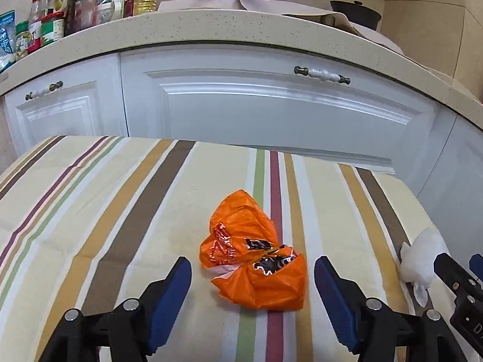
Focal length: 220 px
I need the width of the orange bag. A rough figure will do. 0.05m.
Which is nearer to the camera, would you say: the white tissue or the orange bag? The orange bag.
